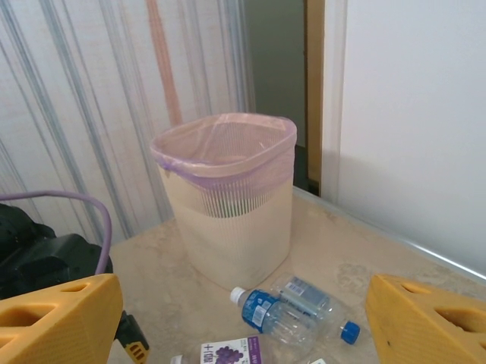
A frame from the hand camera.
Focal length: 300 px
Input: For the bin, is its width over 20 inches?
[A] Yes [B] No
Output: B
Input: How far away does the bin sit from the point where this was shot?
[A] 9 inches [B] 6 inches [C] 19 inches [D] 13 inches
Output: C
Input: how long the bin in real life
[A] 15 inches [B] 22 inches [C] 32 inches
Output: A
